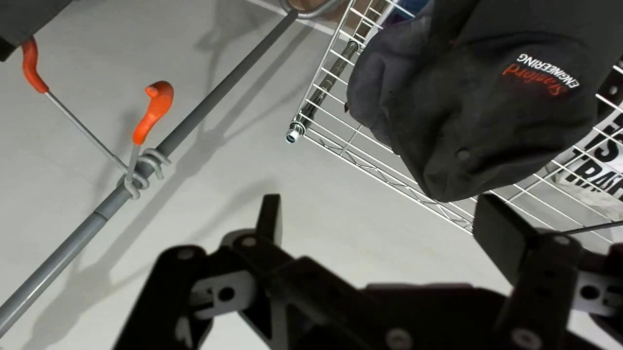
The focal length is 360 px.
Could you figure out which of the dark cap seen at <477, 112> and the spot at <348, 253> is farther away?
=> The spot at <348, 253>, I'd say.
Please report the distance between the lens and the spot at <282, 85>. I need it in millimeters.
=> 1151 mm.
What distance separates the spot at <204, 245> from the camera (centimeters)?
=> 76.1 cm from the camera.
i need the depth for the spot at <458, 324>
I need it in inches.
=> It's about 3.3 in away.
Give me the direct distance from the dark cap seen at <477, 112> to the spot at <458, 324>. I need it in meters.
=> Around 0.296 m.
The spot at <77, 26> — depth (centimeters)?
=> That's 111.4 cm.
